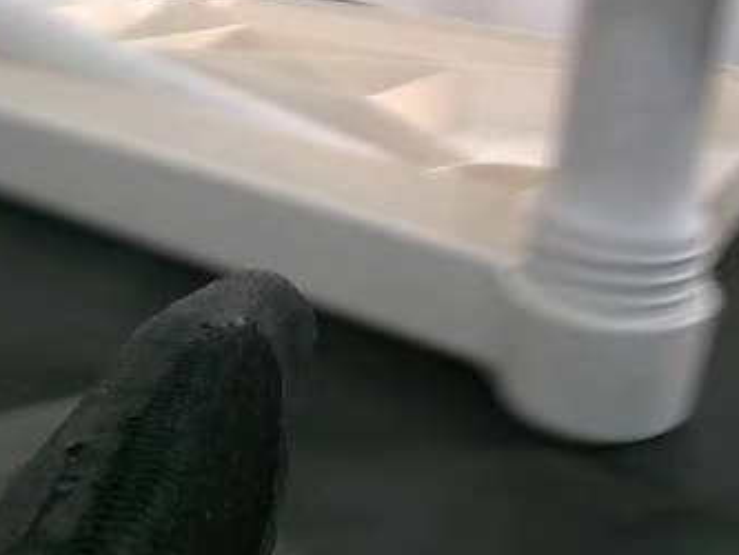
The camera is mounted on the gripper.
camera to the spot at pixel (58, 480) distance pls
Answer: 6.8 centimeters
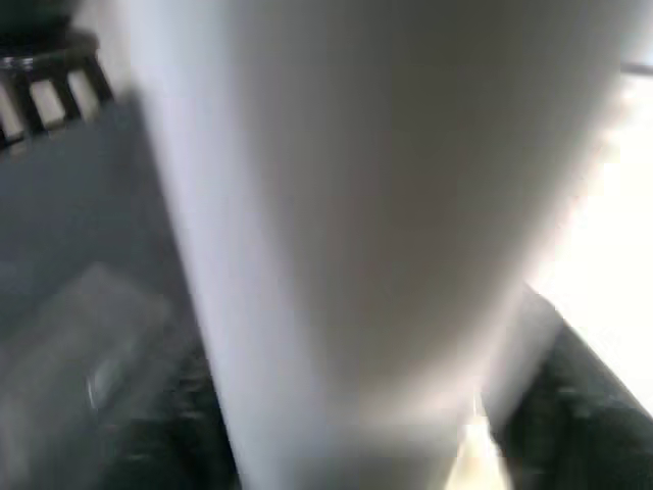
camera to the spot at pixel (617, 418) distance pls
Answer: 5.8 centimeters
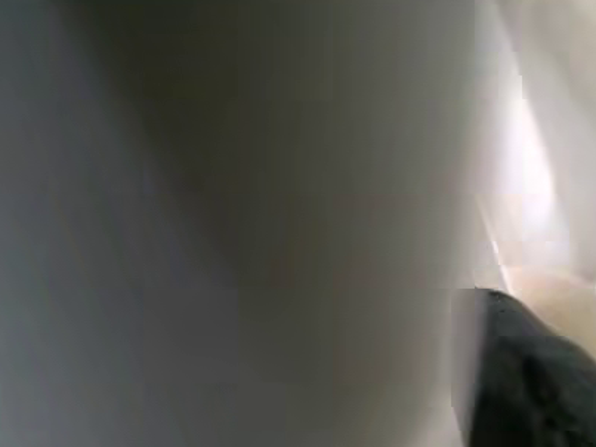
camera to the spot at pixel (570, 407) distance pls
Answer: 7.0 centimeters
